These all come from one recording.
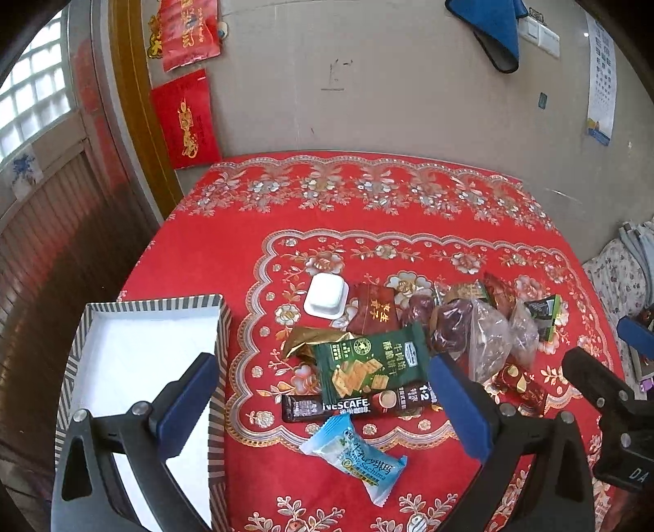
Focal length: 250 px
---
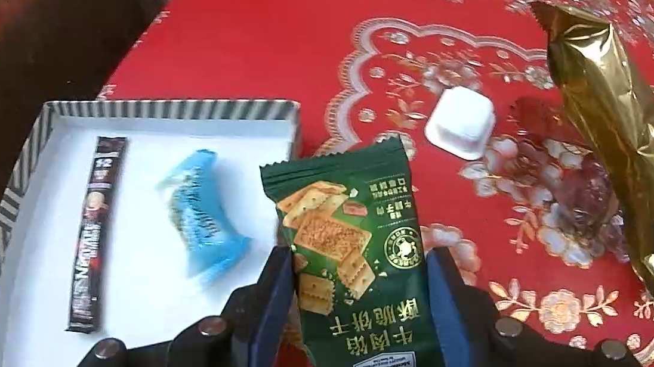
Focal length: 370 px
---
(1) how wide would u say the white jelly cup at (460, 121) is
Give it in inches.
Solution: 1.7 in, roughly.
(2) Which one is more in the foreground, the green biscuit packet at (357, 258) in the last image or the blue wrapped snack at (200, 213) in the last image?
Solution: The nearer one is the green biscuit packet.
